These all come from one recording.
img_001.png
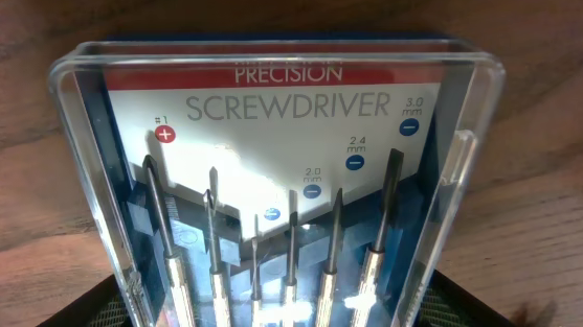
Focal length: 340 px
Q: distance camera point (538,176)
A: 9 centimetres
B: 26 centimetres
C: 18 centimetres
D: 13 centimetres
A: A
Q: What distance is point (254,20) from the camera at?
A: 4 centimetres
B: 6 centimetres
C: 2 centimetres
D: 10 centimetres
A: B
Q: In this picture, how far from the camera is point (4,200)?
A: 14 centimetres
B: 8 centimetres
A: B
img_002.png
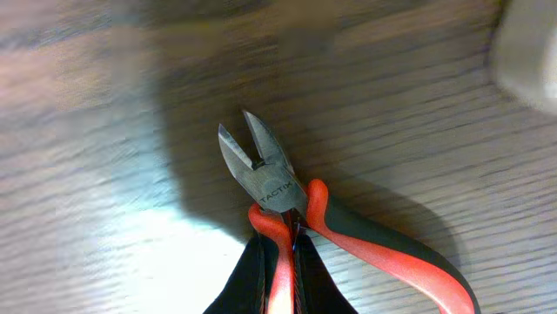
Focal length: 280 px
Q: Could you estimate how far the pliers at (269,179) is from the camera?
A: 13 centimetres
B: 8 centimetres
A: B
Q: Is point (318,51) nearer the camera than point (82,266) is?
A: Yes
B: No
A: A
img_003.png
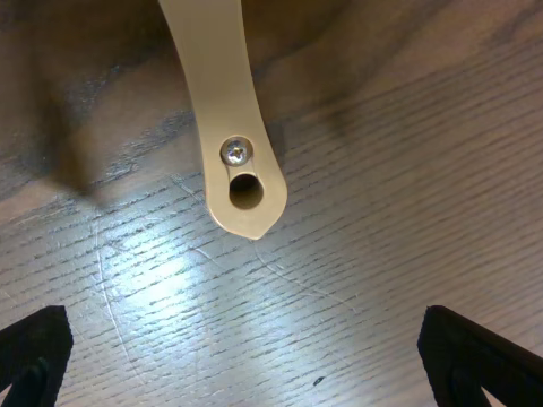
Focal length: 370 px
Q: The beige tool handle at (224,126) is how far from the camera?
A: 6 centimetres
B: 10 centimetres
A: B
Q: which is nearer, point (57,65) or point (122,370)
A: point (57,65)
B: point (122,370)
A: A
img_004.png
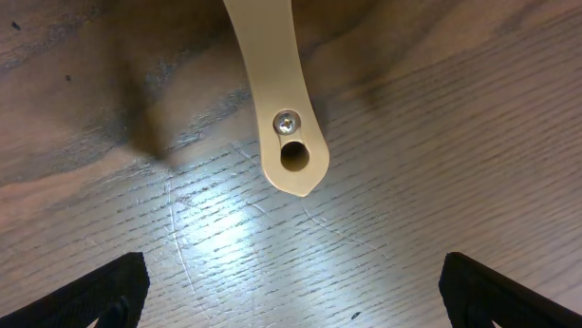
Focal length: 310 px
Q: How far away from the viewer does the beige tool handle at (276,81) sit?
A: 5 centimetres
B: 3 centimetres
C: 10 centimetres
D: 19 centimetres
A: C
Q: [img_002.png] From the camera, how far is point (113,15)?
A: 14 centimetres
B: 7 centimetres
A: B
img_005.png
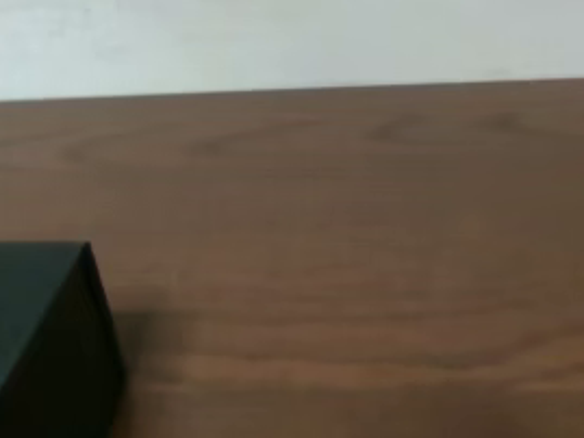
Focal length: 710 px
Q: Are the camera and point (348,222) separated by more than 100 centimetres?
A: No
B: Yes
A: A
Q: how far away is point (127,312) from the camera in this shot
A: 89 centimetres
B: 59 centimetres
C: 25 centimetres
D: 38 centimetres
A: D
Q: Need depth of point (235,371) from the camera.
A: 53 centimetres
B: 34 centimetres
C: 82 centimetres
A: B
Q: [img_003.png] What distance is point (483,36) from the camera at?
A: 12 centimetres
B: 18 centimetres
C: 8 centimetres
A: A
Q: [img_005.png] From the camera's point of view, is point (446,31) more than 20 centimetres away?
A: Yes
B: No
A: A
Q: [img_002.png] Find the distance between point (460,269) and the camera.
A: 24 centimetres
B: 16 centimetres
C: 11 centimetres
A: C
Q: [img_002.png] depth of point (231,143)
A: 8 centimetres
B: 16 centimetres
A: A
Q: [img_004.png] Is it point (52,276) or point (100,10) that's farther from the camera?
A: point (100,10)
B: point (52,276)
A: B
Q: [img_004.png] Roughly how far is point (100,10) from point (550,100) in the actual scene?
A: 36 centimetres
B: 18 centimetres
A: B
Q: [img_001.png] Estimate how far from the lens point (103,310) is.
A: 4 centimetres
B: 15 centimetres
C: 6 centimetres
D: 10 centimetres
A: C
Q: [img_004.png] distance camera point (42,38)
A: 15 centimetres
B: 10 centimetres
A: B
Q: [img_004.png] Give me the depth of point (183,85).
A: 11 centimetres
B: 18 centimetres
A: A
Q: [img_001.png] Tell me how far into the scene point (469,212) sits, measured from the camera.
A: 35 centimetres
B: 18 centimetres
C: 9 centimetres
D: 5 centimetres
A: C
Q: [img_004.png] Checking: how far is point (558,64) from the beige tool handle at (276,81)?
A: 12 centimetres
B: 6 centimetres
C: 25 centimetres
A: A
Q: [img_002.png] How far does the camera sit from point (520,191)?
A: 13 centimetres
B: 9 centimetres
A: B
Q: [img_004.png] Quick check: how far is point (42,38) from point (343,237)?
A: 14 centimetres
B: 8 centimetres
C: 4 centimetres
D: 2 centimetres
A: A
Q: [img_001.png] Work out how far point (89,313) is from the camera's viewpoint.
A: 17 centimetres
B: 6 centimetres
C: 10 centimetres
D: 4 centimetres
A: B
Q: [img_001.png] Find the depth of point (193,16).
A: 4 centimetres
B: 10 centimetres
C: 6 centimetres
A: C
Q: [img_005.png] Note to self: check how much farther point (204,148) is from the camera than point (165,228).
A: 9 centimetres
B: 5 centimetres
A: A
